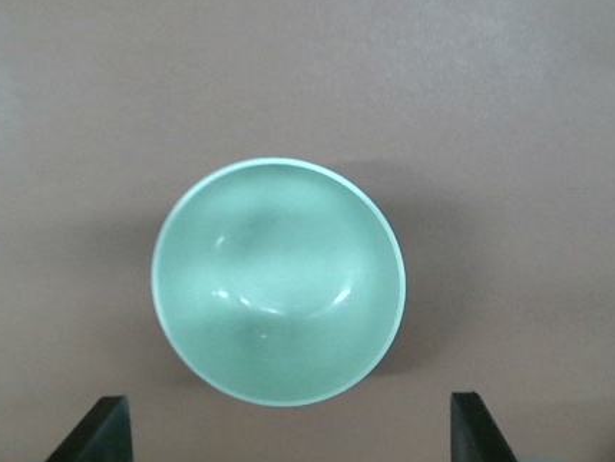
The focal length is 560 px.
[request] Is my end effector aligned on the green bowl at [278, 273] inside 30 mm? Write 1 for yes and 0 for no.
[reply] 1
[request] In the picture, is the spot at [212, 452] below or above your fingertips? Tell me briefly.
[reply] In the picture, the spot at [212, 452] is below the fingertips.
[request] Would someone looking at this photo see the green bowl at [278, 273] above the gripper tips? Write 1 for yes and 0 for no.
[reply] 1.
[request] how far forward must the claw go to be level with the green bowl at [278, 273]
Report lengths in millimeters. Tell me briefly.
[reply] Around 181 mm forward.
